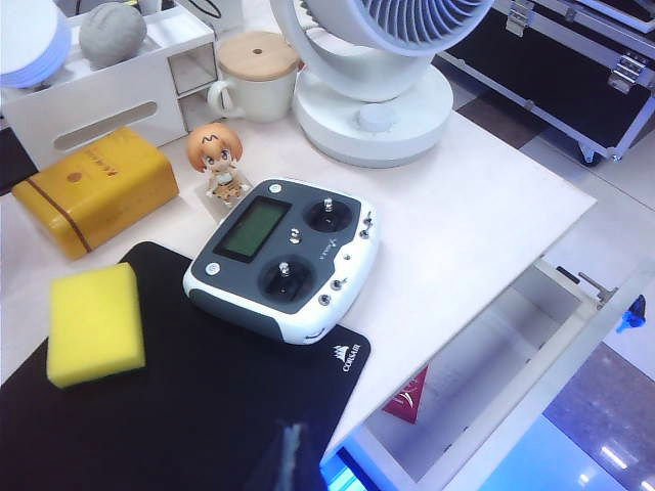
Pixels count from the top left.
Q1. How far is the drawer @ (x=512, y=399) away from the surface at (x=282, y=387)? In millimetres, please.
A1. 304 millimetres

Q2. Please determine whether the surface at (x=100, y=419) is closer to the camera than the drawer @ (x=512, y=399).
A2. yes

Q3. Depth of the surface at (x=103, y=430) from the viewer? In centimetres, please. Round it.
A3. 38 centimetres

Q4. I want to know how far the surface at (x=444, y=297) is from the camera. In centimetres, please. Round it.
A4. 48 centimetres

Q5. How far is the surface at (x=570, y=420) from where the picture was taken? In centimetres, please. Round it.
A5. 118 centimetres

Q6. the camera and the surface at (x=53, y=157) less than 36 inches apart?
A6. yes

